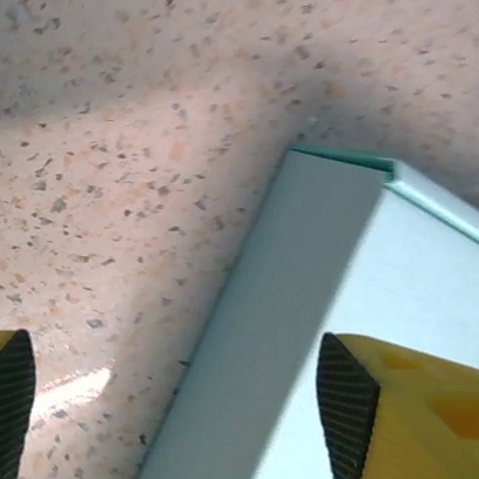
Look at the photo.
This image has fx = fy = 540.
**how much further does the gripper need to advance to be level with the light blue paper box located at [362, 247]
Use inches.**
The forward offset of the light blue paper box located at [362, 247] from the gripper's fingertips along the approach axis is 1.5 inches.

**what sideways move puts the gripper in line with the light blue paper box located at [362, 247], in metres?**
To be in line with the light blue paper box located at [362, 247], the fingertips should slide 0.044 metres to the right.

